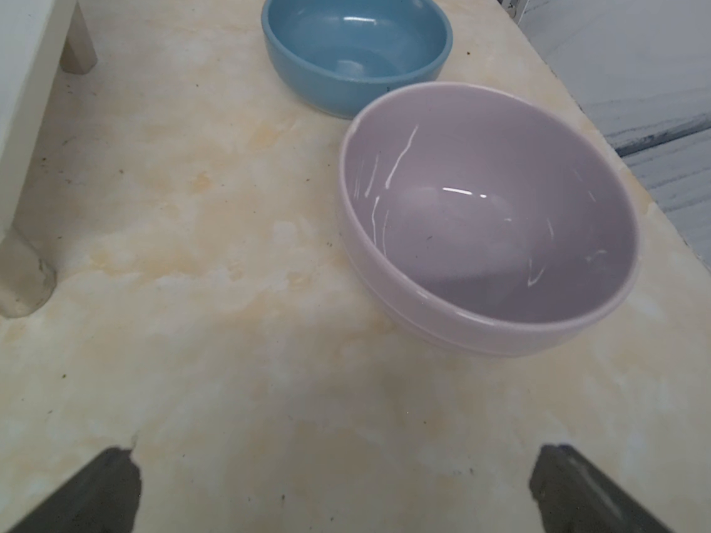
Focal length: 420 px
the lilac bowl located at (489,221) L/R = right
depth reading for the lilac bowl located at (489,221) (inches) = 7.9
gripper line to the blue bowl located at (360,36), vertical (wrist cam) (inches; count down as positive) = -2.3
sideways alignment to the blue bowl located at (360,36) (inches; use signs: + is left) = -0.5
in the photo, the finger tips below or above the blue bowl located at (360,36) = below
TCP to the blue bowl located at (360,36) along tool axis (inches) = 9.7
